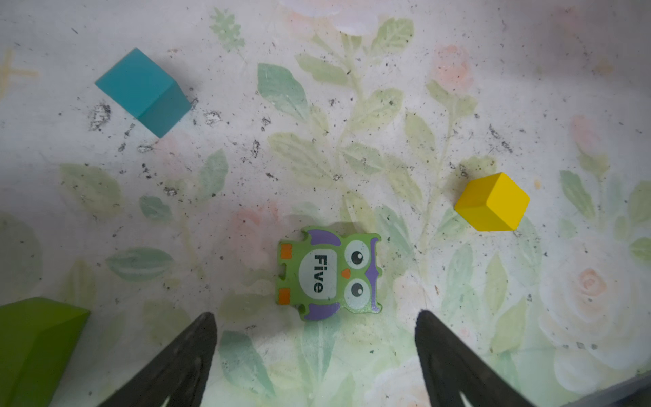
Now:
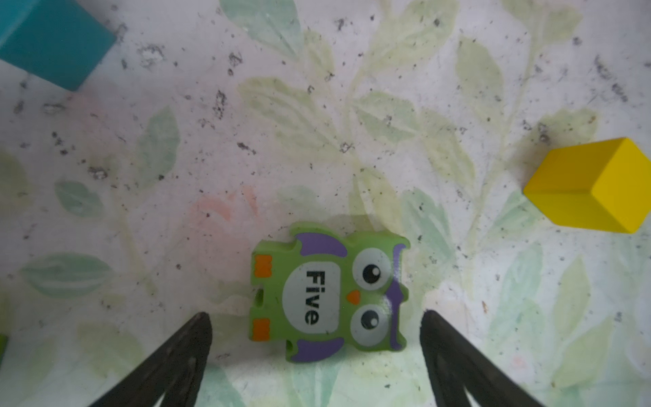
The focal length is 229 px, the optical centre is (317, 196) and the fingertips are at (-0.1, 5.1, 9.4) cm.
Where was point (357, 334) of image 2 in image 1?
[349, 300]
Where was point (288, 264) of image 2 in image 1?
[302, 250]
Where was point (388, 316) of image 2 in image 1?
[369, 288]
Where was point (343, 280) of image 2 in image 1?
[339, 262]
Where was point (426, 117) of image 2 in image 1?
[388, 159]
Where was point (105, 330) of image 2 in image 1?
[164, 306]
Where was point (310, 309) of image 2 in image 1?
[317, 281]
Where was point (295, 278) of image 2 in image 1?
[307, 260]
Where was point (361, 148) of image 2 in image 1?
[347, 178]
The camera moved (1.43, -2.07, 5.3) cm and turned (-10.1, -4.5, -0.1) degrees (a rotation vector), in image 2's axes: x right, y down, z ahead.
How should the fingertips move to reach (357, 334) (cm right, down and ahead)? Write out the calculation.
Match in image 1: (349, 300)
Lens distortion: small
Corrected for the turn = (349, 300) rotated by (10.1, 4.5, 0.1) degrees = (365, 256)
Disparity in y = 256 - 334 = -78 px
Pixels from centre = 256 - 196 = 60 px
Depth = (focal length · move down - pixels from centre · move ahead) / disparity = (229 · (-2.07) - 60 · 5.3) / (-78) = (-474.03 - 318) / (-78) = -792.03 / (-78) = 10.2 cm
Right of the camera ≈ 1.8 cm
Down from the camera ≈ 5.8 cm
From the fingertips = (right, down, depth) - fingertips = (1.8, 5.8, 10.2) - (-0.1, 5.1, 9.4) = (1.9, 0.7, 0.8) cm
If I closed now, would that point be between the fingertips? yes
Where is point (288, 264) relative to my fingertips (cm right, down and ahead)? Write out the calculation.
Match in image 1: (302, 250)
Lens distortion: small
Corrected for the turn = (302, 250) rotated by (10.1, 4.5, 0.1) degrees = (320, 209)
Disparity in y = 209 - 264 = -55 px
Pixels from centre = 209 - 196 = 13 px
Depth = (focal length · move down - pixels from centre · move ahead) / disparity = (229 · (-2.07) - 13 · 5.3) / (-55) = (-474.03 - 68.9) / (-55) = -542.93 / (-55) = 9.9 cm
Right of the camera = (x - centre x) · depth / focal length = (288 - 317) · 9.9 / 229 = -1.3 cm
Down from the camera = (y - centre y) · depth / focal length = (264 - 196) · 9.9 / 229 = 2.9 cm
From the fingertips = (right, down, depth) - fingertips = (-1.3, 2.9, 9.9) - (-0.1, 5.1, 9.4) = (-1.2, -2.2, 0.5) cm
If I closed now, would that point be between the fingertips? no
